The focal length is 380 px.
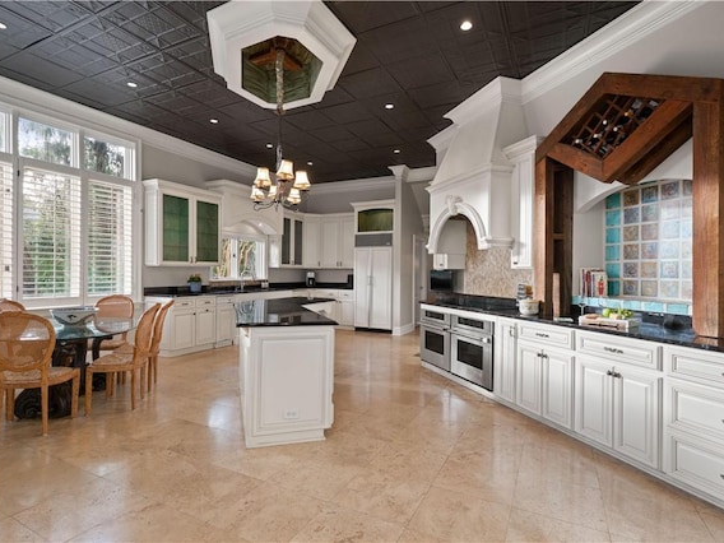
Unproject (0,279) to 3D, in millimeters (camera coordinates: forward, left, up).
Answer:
(4389, 4207, -96)

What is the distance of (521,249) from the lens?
13.9ft

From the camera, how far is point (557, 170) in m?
3.92

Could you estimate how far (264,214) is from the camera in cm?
777

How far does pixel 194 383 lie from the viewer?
4.56 meters

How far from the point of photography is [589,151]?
11.2 feet

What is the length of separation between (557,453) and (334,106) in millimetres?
4476

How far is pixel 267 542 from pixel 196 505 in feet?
1.84

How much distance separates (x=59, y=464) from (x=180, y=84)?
4.00 m

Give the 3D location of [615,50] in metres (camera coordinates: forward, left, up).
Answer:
(3.36, -2.21, 1.94)

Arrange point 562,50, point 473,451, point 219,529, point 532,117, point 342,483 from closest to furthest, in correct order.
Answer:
point 219,529 < point 342,483 < point 473,451 < point 562,50 < point 532,117

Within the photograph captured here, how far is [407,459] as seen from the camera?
2787mm

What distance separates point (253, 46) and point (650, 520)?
455 centimetres

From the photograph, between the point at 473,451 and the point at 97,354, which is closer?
the point at 473,451

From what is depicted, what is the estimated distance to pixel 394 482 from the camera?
97.4 inches

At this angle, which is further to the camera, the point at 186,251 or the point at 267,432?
the point at 186,251

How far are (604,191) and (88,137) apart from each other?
6487mm

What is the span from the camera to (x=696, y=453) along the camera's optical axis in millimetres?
2320

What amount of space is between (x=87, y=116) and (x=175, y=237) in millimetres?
1991

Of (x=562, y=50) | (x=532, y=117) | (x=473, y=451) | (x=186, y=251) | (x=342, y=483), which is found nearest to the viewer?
(x=342, y=483)

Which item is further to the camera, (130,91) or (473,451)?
(130,91)

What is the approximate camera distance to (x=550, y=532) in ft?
6.60

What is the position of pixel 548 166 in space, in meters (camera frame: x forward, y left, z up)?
(3.87, -1.88, 1.06)
